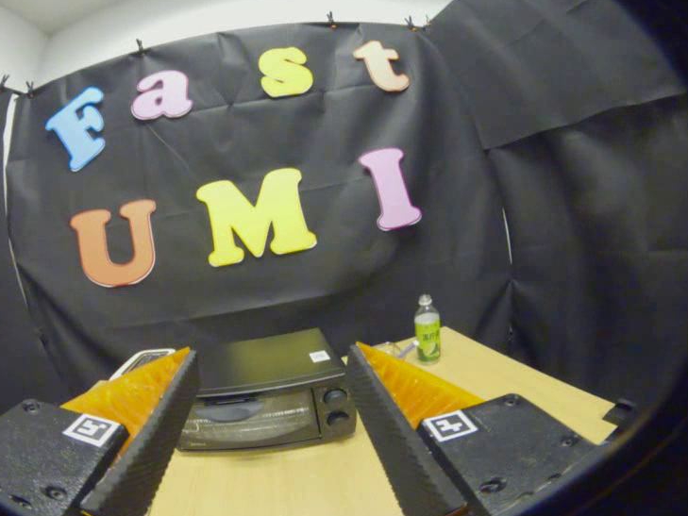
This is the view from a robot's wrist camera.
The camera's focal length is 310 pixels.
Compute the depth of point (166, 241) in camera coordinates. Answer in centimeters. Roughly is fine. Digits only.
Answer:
86
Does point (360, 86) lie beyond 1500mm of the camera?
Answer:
no
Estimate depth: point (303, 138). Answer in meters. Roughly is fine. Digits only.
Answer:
1.03
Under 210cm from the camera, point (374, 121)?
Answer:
yes
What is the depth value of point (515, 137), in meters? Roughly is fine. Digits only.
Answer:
0.99
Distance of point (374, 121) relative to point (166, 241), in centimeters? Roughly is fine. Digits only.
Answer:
91
